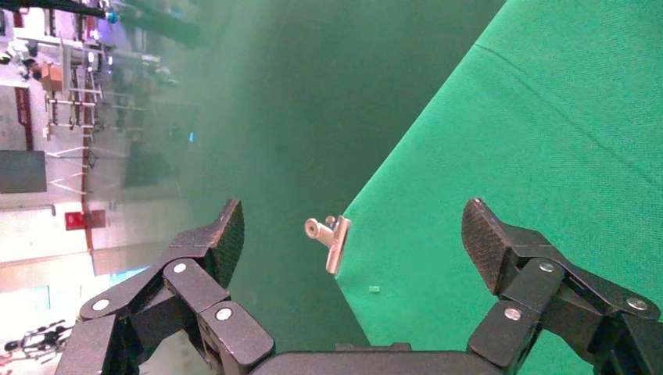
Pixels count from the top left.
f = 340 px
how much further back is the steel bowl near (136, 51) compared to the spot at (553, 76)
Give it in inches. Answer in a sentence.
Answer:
I can't tell, because I don't see any steel bowl.
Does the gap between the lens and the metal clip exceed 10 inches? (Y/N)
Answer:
Y
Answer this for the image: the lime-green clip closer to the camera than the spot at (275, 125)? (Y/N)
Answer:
I can't answer that: there isn't a lime-green clip in the photo.
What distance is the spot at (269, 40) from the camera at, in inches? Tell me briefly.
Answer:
Somewhere near 20.8 inches.
